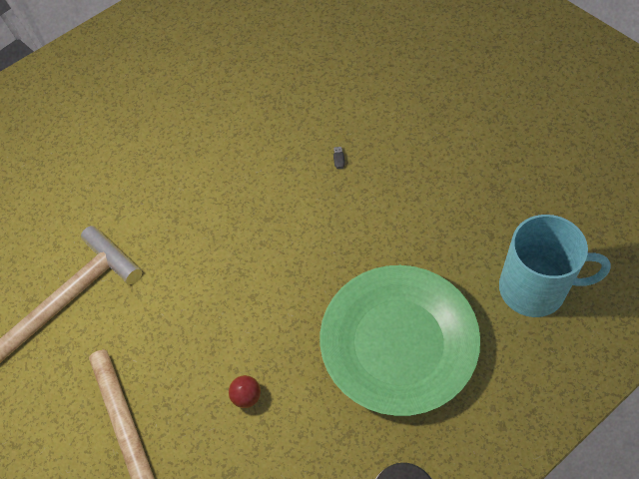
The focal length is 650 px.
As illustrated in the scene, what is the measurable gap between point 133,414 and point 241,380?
0.504 ft

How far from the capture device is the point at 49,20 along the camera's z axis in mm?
2629

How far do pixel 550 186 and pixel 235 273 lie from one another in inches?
18.32

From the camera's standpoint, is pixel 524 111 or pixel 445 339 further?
pixel 524 111

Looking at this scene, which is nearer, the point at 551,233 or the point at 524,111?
the point at 551,233

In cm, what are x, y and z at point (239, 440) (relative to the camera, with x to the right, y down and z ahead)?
(-9.9, 24.7, 79.2)

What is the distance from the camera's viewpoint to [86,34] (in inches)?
46.70

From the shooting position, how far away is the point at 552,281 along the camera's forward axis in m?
0.738

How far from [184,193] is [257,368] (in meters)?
0.308

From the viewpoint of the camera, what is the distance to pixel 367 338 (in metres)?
0.834

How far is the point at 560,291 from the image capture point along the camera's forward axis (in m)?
0.767

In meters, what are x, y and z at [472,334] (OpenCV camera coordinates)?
(0.191, 0.119, 0.804)

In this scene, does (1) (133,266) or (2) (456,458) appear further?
(1) (133,266)

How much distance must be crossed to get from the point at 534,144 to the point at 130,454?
702mm

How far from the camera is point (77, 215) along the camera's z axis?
98.7cm

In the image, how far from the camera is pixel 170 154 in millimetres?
1026

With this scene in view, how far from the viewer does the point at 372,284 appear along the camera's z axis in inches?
33.79
